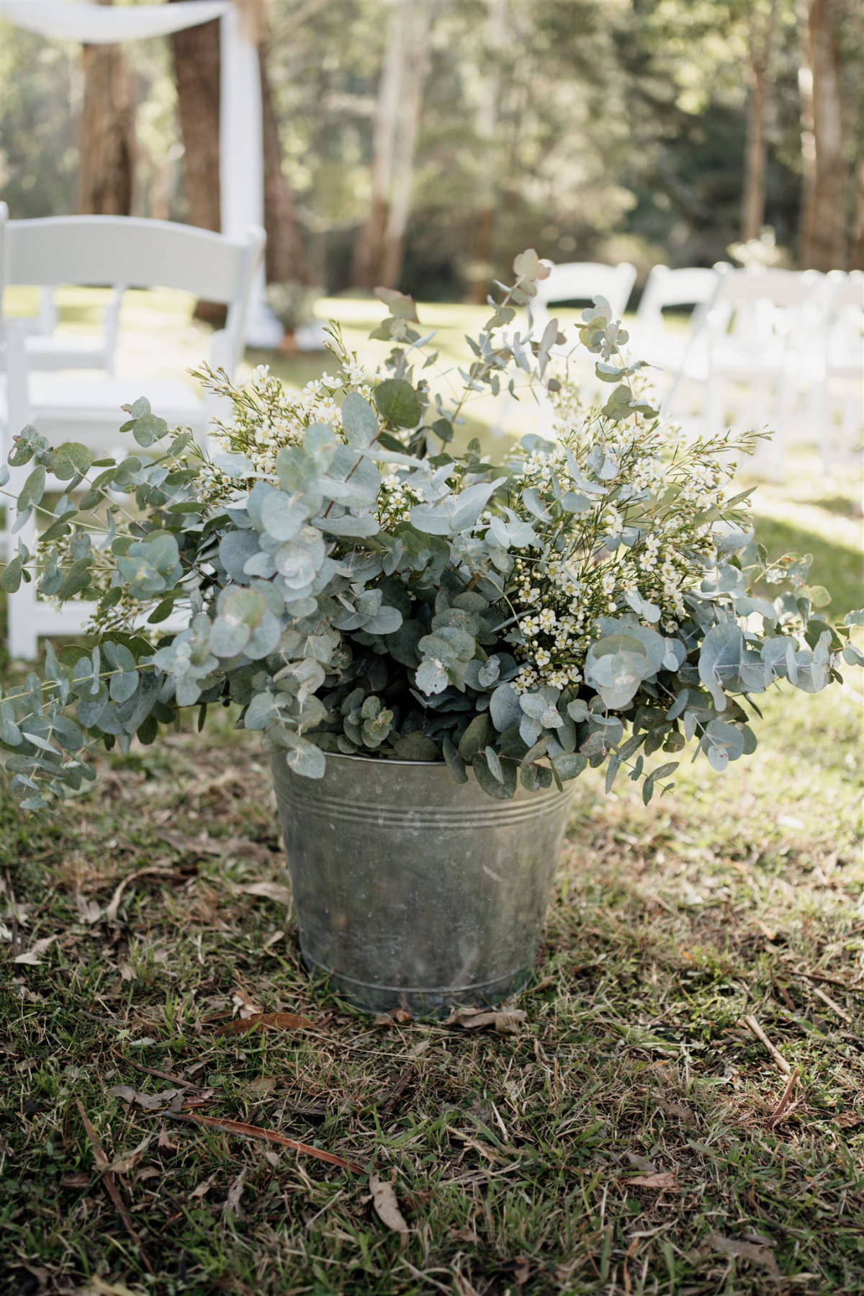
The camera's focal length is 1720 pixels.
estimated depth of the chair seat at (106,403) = 12 ft.
